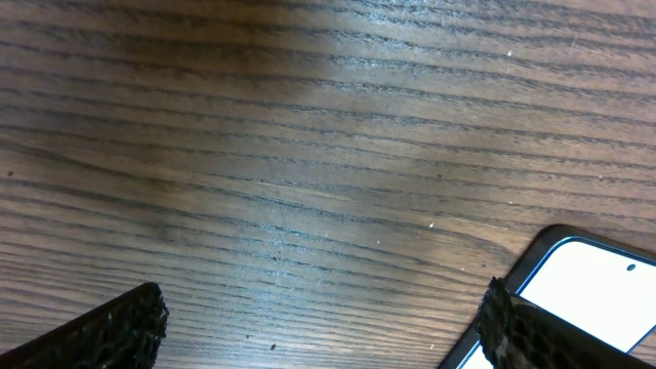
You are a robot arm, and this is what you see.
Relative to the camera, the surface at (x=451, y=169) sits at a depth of 10.8 centimeters.
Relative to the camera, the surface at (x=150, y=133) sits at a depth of 9.2 centimeters.
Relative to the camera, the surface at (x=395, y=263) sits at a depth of 12.2 centimeters.
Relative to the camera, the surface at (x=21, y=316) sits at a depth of 11.4 centimeters.
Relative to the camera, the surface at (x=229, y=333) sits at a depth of 12.9 centimeters.
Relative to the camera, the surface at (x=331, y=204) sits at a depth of 10.8 centimeters.
